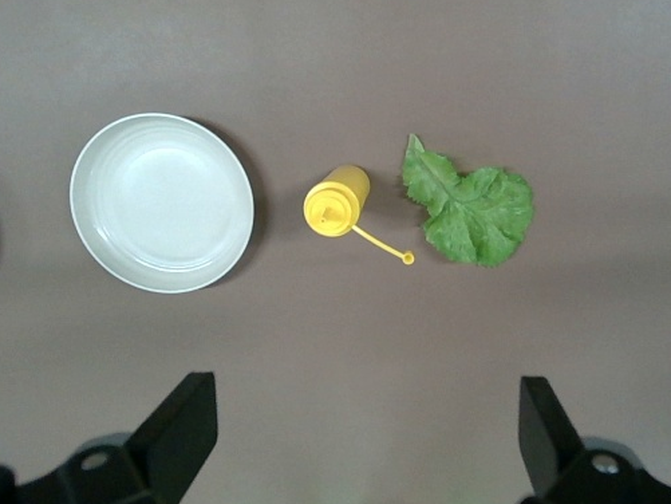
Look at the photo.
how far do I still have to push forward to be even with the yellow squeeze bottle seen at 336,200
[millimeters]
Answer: 267
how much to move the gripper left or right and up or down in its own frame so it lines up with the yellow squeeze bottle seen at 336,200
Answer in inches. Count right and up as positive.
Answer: -1.7, 1.1
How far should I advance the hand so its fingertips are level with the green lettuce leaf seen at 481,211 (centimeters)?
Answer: 40.1
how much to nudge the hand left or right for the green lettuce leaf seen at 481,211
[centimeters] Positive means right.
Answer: 9.6
